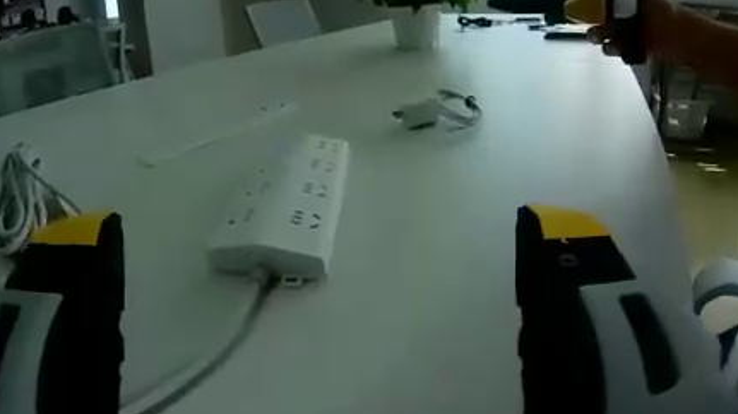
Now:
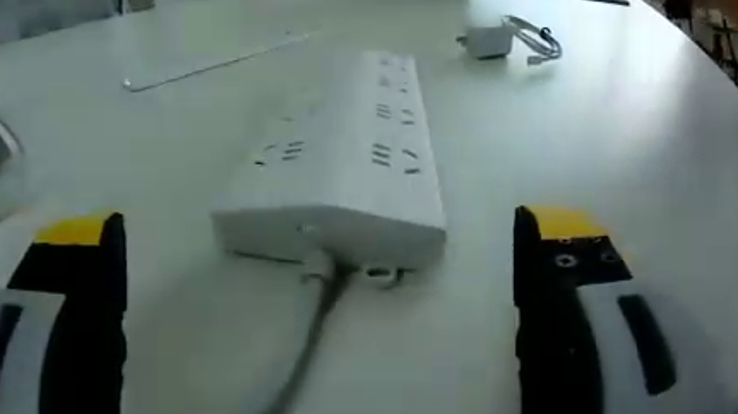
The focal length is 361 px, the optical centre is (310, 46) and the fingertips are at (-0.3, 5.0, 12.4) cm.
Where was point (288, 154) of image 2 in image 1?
[247, 217]
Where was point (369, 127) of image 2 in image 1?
[295, 199]
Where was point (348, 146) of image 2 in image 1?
[279, 212]
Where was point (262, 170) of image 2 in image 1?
[232, 226]
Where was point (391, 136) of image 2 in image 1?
[307, 204]
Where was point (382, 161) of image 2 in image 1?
[297, 221]
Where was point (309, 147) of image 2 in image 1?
[257, 213]
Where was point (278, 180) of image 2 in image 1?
[238, 232]
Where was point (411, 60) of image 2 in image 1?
[344, 142]
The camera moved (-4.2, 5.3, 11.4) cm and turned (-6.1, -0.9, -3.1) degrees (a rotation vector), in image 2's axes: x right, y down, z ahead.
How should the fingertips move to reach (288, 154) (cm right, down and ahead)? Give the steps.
In image 1: (247, 217)
Lens distortion: too large to triangulate
Estimated depth ≈ 15.0 cm
Right of the camera = (x - centre x) * depth / focal length = (288 - 310) * 15.0 / 361 = -0.9 cm
Down from the camera = (y - centre y) * depth / focal length = (154 - 46) * 15.0 / 361 = 4.5 cm
Offset = (right, down, depth) - fingertips = (-0.9, 4.5, 15.0) - (-0.3, 5.0, 12.4) = (-0.6, -0.5, 2.6) cm
Between the fingers? no
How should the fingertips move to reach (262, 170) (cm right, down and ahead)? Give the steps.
In image 1: (232, 226)
Lens distortion: too large to triangulate
Estimated depth ≈ 14.2 cm
Right of the camera ≈ -2.0 cm
Down from the camera ≈ 5.1 cm
Offset = (right, down, depth) - fingertips = (-2.0, 5.1, 14.2) - (-0.3, 5.0, 12.4) = (-1.7, 0.1, 1.8) cm
Between the fingers? no
